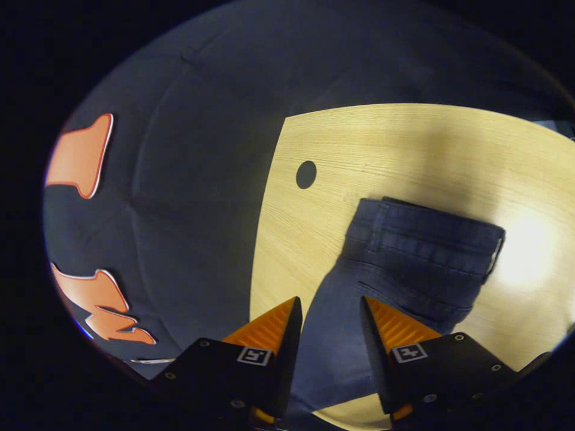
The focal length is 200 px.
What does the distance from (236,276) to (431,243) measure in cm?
45.1

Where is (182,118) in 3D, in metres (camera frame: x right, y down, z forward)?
(-0.193, -0.188, 0.260)

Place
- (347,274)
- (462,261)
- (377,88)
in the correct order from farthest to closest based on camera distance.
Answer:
1. (377,88)
2. (347,274)
3. (462,261)

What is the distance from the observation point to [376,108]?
22.1 cm

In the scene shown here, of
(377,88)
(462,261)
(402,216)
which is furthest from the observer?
(377,88)

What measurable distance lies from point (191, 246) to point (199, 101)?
320 millimetres

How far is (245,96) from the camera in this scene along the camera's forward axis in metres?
0.307

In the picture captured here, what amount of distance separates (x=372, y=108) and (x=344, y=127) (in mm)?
60

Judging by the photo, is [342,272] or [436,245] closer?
[436,245]

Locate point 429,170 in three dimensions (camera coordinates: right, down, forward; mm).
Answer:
(155, -60, 166)

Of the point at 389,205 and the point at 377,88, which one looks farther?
the point at 377,88

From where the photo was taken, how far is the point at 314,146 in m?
0.329

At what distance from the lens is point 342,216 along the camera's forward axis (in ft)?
0.895

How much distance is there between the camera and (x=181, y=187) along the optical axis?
1.031 ft

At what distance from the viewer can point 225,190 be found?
14.76 inches

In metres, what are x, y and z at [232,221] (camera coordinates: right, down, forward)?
(-0.123, 0.015, 0.412)

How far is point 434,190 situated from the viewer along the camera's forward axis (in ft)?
0.532

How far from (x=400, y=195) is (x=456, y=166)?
80mm

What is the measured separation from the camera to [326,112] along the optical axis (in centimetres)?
30.7

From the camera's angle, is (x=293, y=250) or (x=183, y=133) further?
(x=293, y=250)

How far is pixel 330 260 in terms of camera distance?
0.947ft

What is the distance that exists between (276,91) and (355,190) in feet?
1.008

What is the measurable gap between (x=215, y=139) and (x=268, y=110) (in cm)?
13.6
